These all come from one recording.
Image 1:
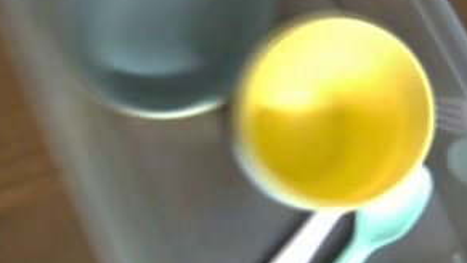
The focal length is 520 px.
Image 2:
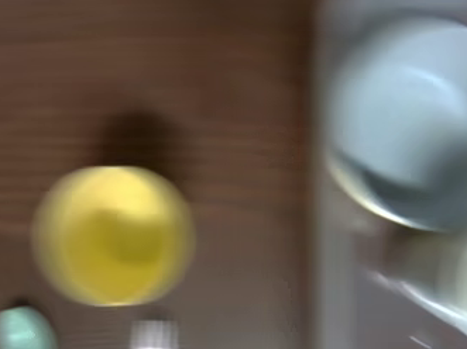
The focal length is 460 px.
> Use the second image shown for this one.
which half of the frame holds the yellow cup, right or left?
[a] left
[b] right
[a]
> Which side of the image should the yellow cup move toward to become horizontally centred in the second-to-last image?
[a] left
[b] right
[a]
